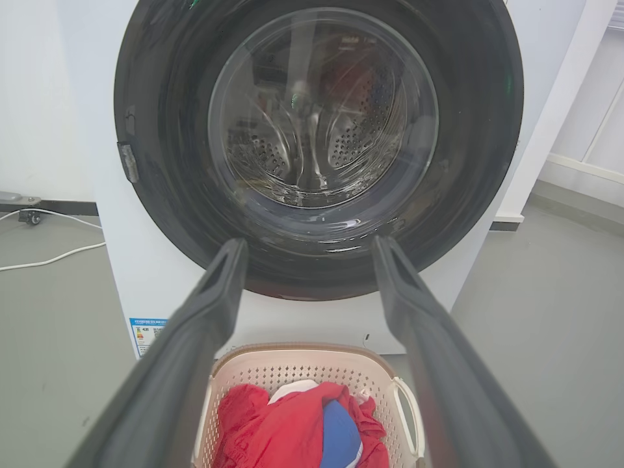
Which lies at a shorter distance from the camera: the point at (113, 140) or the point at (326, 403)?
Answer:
point at (113, 140)
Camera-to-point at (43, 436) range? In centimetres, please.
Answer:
52.0
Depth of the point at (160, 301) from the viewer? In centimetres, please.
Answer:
54.2
